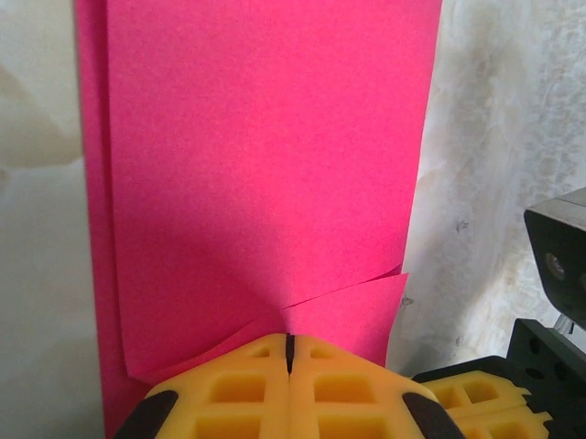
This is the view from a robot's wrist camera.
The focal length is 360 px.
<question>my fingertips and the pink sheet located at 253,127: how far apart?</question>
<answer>5.8 centimeters</answer>
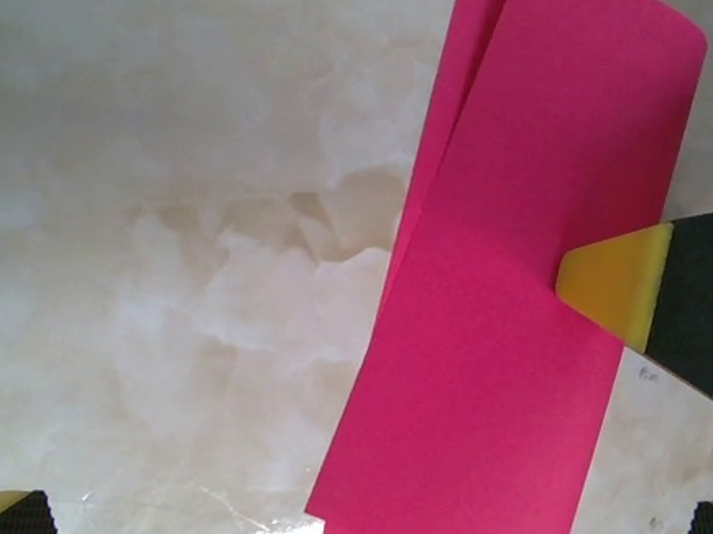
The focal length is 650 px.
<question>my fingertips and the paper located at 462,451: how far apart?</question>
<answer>11.7 centimeters</answer>
